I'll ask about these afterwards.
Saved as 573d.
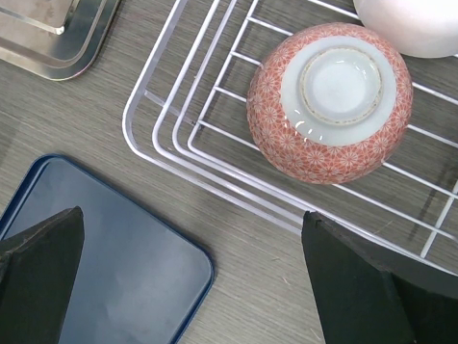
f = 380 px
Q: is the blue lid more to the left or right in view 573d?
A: left
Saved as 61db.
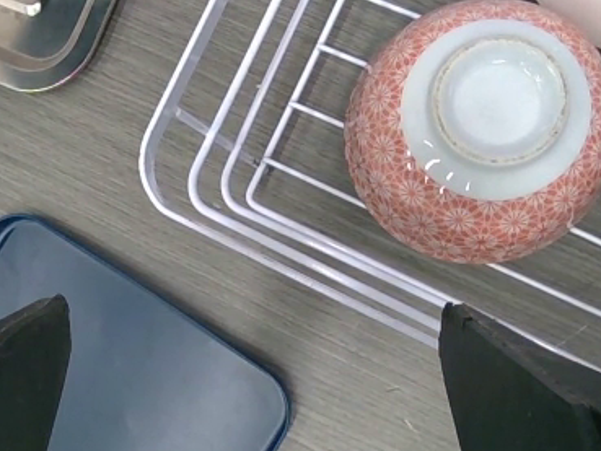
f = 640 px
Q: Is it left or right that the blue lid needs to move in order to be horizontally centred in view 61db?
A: right
